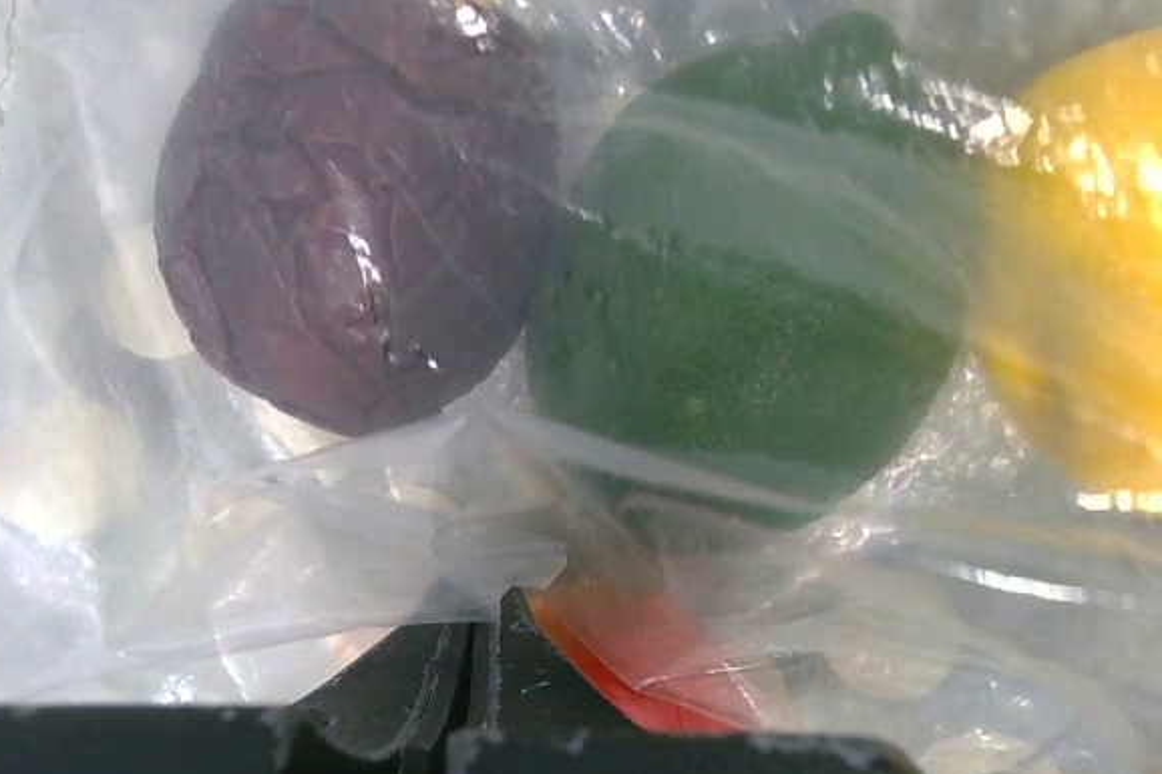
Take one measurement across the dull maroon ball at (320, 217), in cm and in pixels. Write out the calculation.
Physical size ≈ 7.8 cm
Opposite edges: (155, 217), (549, 217)
Apparent size = 549 - 155 = 394 px
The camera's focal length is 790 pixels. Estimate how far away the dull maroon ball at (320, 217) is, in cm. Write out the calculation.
Depth = focal length * physical size / apparent size = 790 * 7.8 / 394 = 15.6 cm
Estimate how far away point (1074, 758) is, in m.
0.209
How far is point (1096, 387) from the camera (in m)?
0.156
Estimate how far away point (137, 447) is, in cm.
19.3
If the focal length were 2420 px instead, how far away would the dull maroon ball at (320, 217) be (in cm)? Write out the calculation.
Depth = focal length * physical size / apparent size = 2420 * 7.8 / 394 = 47.9 cm
